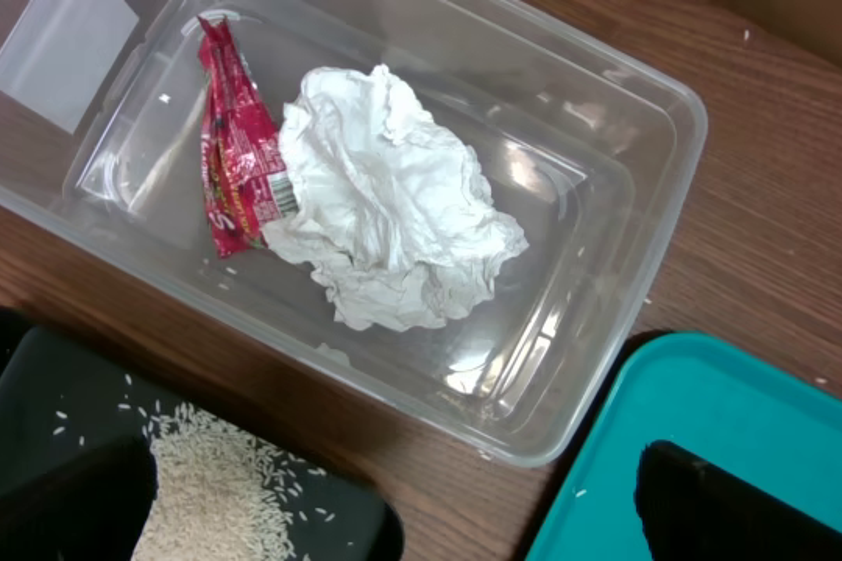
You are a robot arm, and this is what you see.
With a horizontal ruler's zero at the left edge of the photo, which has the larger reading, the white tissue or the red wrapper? the white tissue
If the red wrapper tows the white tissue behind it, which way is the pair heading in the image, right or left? left
